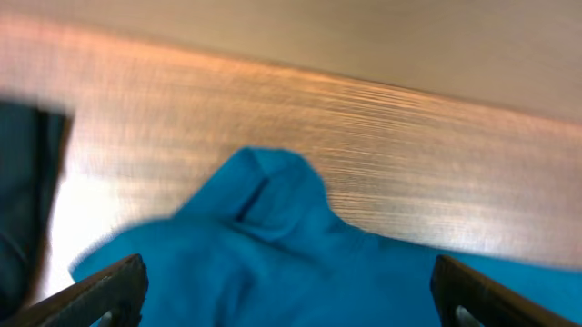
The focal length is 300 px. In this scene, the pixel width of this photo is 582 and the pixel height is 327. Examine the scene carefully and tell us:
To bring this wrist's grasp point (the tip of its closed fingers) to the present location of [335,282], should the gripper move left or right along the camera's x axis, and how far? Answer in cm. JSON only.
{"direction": "right", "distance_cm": 3.2}

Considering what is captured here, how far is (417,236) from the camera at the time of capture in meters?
0.23

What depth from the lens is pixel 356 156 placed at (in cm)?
23.2

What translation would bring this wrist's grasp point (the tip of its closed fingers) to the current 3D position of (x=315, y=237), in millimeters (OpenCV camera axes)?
(18, 19, 115)

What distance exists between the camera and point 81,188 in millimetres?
183

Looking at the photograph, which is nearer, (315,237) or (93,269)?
(93,269)

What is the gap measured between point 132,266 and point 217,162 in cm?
12.3

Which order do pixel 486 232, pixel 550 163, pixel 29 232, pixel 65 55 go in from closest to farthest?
1. pixel 29 232
2. pixel 65 55
3. pixel 486 232
4. pixel 550 163

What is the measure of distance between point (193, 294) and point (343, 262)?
0.10 m

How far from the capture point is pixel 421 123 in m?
0.25

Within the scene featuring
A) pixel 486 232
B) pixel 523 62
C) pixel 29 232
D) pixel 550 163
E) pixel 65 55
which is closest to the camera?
pixel 29 232

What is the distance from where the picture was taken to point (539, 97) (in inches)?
10.31

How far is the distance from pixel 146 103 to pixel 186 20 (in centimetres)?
6.4

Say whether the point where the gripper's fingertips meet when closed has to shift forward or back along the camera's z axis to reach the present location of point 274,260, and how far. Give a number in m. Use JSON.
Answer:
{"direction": "forward", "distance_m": 0.104}

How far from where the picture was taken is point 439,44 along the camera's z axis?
21.3 cm

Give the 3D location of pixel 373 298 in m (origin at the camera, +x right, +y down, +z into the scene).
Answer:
(0.059, 0.098, 0.213)

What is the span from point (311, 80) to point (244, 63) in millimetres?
54

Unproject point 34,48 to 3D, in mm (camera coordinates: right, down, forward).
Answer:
(-169, -76, 192)

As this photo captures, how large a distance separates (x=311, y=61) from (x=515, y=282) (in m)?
0.25

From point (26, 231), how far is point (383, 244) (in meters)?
0.23

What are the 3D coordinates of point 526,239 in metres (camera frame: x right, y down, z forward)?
(0.206, 0.066, 0.257)

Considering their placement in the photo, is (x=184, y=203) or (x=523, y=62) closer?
(x=184, y=203)

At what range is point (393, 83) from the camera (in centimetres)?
25.0

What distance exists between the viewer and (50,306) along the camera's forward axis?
6.2 centimetres

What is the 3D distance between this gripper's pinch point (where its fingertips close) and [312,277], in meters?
0.12

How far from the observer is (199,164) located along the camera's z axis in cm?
20.3

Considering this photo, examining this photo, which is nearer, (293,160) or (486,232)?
(293,160)
